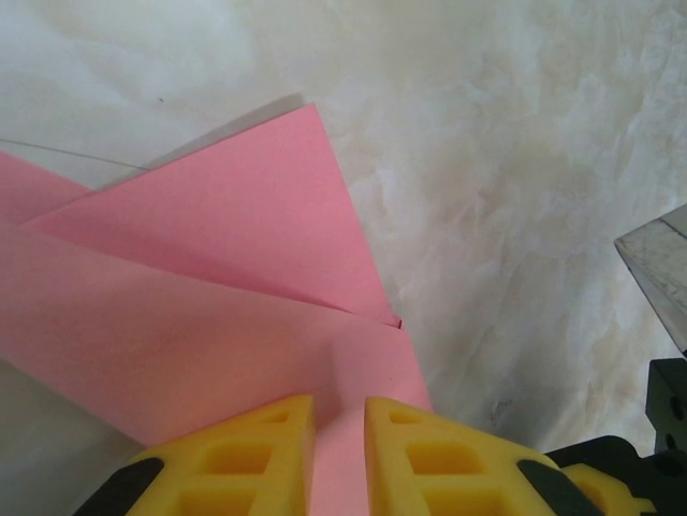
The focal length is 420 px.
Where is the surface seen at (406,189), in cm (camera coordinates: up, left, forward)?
(1.9, -1.8, 10.9)

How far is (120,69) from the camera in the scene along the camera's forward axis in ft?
0.222

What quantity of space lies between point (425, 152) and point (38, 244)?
8.9 centimetres

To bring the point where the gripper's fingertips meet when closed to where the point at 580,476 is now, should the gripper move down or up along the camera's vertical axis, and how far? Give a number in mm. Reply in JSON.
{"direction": "down", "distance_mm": 18}

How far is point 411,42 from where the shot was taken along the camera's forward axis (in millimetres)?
107

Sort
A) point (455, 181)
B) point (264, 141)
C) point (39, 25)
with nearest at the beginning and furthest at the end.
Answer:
point (39, 25), point (264, 141), point (455, 181)

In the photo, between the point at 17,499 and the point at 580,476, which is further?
the point at 580,476

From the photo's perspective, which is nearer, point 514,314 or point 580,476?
point 580,476

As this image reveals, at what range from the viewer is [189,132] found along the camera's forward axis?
75mm

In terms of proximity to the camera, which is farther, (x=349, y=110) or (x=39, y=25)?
(x=349, y=110)

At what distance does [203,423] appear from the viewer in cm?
7.8

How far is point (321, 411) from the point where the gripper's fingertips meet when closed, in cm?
0.5

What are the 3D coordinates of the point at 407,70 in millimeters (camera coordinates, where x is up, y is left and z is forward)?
(49, -18, 107)

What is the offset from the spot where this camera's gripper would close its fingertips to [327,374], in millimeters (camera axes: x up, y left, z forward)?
(9, 3, 2)

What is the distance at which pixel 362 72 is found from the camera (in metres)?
0.098

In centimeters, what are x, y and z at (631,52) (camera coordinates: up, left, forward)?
(9.6, -13.5, 19.1)

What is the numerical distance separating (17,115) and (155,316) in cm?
3.6

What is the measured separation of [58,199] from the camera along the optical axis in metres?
0.063

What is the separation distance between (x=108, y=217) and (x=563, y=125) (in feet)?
0.518

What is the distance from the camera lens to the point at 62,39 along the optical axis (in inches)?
2.47

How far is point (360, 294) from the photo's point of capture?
0.331ft

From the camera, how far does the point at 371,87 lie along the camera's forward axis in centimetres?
10.0

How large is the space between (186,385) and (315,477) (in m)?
0.042

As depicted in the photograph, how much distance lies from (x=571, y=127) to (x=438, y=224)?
0.284ft

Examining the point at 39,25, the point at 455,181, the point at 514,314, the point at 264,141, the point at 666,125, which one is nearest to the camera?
the point at 39,25

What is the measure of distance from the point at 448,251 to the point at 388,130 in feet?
0.129

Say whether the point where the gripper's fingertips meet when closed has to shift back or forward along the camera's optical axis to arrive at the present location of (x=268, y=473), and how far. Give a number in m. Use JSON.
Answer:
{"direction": "back", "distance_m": 0.033}
